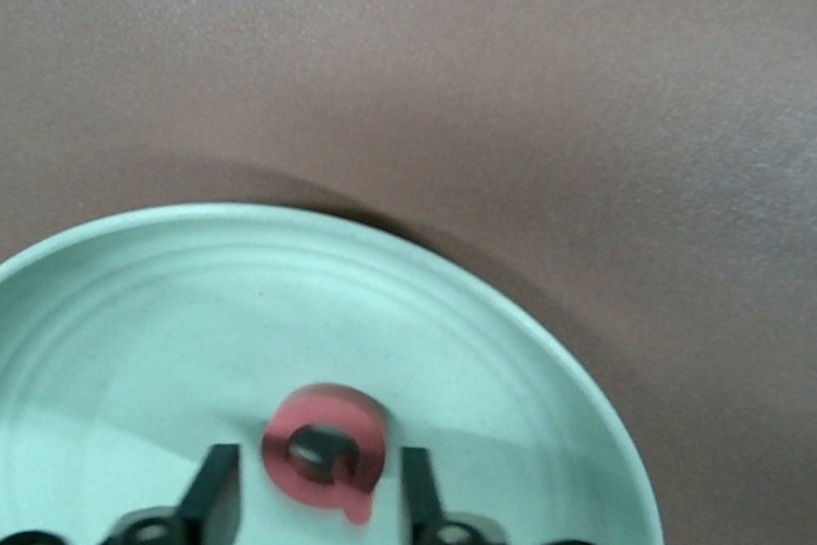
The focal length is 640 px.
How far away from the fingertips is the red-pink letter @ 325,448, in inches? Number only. 0.5
